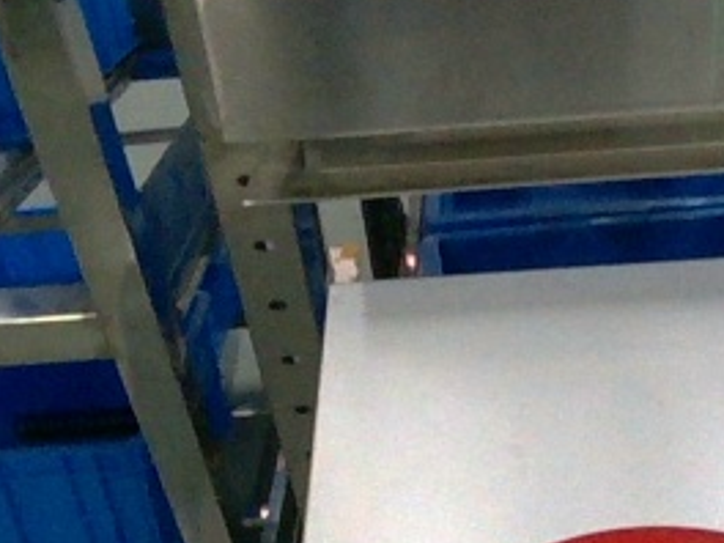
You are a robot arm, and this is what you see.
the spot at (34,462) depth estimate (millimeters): 1010
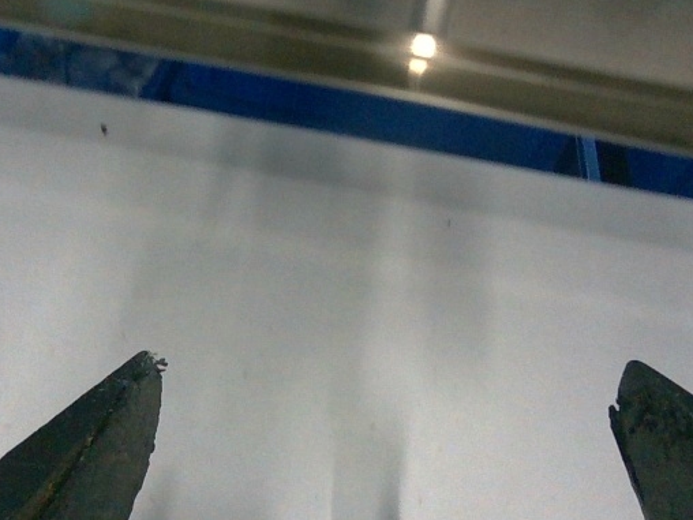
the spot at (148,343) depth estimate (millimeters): 260
